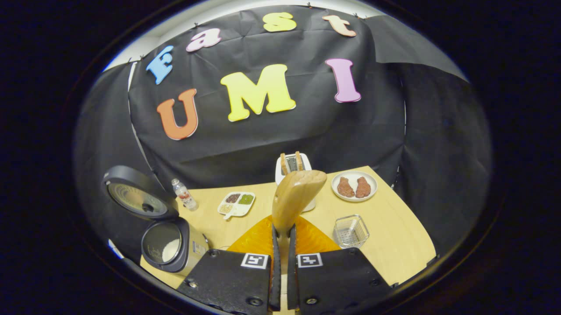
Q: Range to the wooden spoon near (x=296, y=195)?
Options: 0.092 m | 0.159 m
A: 0.092 m
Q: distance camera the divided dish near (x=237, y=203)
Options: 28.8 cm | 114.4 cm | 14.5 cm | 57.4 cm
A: 57.4 cm
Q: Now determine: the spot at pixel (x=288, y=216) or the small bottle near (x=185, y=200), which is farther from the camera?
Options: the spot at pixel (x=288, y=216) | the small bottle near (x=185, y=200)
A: the small bottle near (x=185, y=200)
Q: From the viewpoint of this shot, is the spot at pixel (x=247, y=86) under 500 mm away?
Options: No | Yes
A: No
